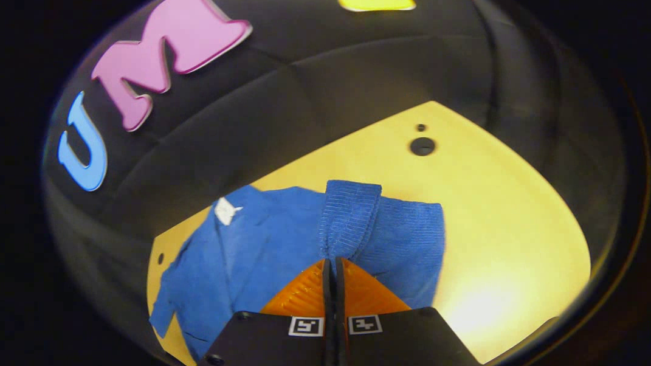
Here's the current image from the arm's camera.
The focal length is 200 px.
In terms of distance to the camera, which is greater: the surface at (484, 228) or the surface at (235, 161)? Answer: surface at (235, 161)
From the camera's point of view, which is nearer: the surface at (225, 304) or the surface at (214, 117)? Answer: surface at (225, 304)
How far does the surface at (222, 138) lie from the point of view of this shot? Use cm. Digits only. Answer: 35.9
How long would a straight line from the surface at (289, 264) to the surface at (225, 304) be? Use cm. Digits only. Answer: 17.2
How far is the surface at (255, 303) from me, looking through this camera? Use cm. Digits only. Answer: 24.1
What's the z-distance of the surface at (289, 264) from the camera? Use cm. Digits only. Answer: 27.6
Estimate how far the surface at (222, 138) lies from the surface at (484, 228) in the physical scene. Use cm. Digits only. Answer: 49.3
